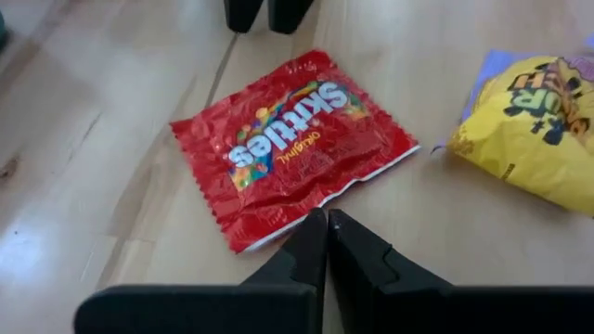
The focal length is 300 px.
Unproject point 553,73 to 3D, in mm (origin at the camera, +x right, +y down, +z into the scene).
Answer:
(92, -35, 108)

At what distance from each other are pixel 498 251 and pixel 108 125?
0.570ft

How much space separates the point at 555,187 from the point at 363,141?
65mm

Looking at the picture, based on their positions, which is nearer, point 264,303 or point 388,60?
point 264,303

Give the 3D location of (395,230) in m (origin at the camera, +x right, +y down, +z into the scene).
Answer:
(0.035, 0.022, 0.108)

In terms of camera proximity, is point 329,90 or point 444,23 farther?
point 444,23

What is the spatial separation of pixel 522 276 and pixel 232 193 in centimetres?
10.4

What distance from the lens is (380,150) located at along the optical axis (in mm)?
122

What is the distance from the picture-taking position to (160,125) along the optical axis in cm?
14.2

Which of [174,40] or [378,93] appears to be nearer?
[378,93]

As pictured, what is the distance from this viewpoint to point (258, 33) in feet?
0.555

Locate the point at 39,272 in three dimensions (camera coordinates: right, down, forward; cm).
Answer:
(-9.7, 3.8, 11.1)

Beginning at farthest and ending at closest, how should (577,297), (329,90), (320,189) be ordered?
1. (329,90)
2. (320,189)
3. (577,297)

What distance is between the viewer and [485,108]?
10.7 cm

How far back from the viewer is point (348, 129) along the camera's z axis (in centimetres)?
12.5

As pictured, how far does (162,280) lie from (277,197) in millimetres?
50

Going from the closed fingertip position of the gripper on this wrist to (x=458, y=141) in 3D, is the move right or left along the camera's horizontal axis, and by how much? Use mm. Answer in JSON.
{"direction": "right", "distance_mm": 46}

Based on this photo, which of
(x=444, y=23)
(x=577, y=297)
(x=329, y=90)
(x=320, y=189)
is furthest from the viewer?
(x=444, y=23)

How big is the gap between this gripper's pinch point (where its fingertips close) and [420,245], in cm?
3.4

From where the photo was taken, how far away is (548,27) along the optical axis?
0.153 meters

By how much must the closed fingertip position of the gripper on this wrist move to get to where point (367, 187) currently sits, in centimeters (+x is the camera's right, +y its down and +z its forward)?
(1.6, -1.2, 0.8)

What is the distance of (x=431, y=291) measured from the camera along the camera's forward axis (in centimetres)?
3.8

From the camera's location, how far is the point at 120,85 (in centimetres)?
15.8

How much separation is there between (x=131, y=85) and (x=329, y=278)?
0.140 m

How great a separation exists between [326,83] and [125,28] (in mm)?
136

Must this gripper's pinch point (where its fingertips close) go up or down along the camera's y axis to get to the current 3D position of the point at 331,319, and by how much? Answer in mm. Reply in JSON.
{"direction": "down", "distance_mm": 29}

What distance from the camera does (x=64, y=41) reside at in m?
0.181
